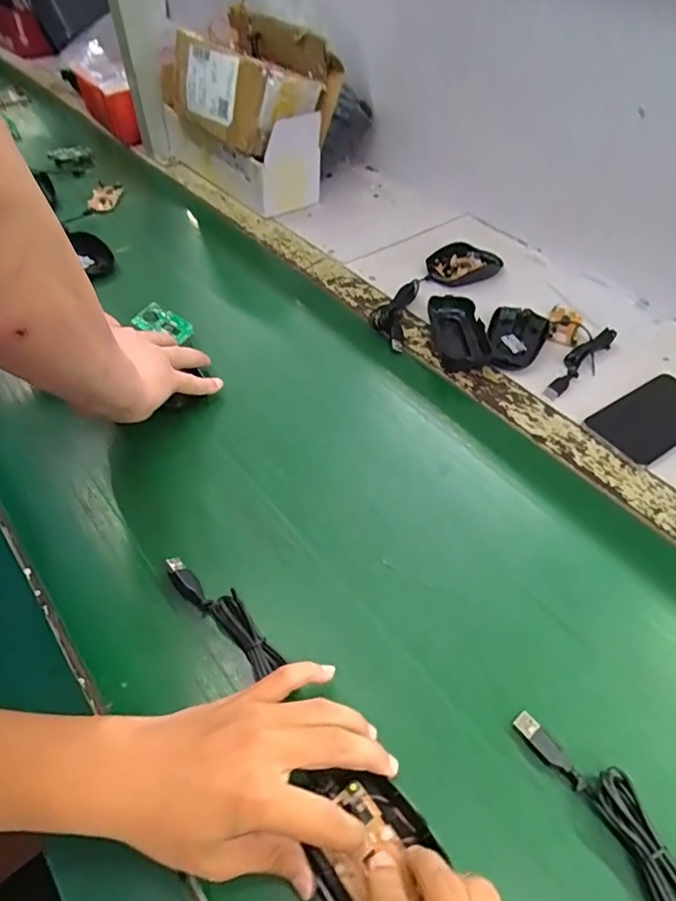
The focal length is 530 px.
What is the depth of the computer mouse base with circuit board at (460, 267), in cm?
67.3
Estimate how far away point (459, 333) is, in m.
0.558
